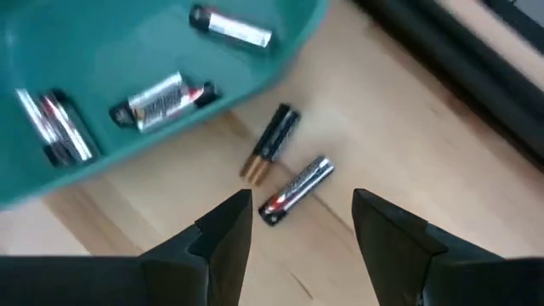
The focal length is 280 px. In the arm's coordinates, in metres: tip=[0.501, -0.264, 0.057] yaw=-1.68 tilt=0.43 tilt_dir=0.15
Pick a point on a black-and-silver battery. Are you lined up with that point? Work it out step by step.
Black-and-silver battery: at (284, 200)
Spot straight below the gripper: (304, 192)
Offset right in the picture ≈ -0.010 m
Offset up in the picture ≈ -0.005 m
Picture right, in the arm's axes = (cos(yaw), sin(yaw)) = (cos(-1.68), sin(-1.68)) = (-0.109, -0.994)
Picture up, in the arm's axes = (-sin(yaw), cos(yaw)) = (0.994, -0.109)
Move = offset right × picture right + offset up × picture up = -0.010 × (-0.109, -0.994) + (-0.005) × (0.994, -0.109) = (-0.004, 0.010) m
Goal = tip + move = (0.501, -0.264) + (-0.004, 0.010) = (0.497, -0.254) m
Length of the move = √((-0.004)² + 0.010²) = 0.011 m
Lined up (within 0.02 m)? 0.011 < 0.02, so yes
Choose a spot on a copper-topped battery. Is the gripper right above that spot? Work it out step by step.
Copper-topped battery: at (267, 150)
Spot straight below the gripper: (304, 192)
Offset right in the picture ≈ -0.021 m
Offset up in the picture ≈ 0.023 m
Picture right, in the arm's axes = (cos(yaw), sin(yaw)) = (cos(-1.68), sin(-1.68)) = (-0.109, -0.994)
Picture up, in the arm's axes = (-sin(yaw), cos(yaw)) = (0.994, -0.109)
Move = offset right × picture right + offset up × picture up = -0.021 × (-0.109, -0.994) + 0.023 × (0.994, -0.109) = (0.025, 0.018) m
Goal = tip + move = (0.501, -0.264) + (0.025, 0.018) = (0.526, -0.246) m
Length of the move = √(0.025² + 0.018²) = 0.031 m
Lined up (within 0.02 m)? 0.031 ≥ 0.02, so no
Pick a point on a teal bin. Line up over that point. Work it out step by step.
Teal bin: at (97, 48)
Spot straight below the gripper: (304, 192)
Offset right in the picture ≈ -0.129 m
Offset up in the picture ≈ 0.087 m
Picture right, in the arm's axes = (cos(yaw), sin(yaw)) = (cos(-1.68), sin(-1.68)) = (-0.109, -0.994)
Picture up, in the arm's axes = (-sin(yaw), cos(yaw)) = (0.994, -0.109)
Move = offset right × picture right + offset up × picture up = -0.129 × (-0.109, -0.994) + 0.087 × (0.994, -0.109) = (0.101, 0.119) m
Goal = tip + move = (0.501, -0.264) + (0.101, 0.119) = (0.602, -0.145) m
Length of the move = √(0.101² + 0.119²) = 0.156 m
Lined up already (within 0.02 m)? 0.156 ≥ 0.02, so no
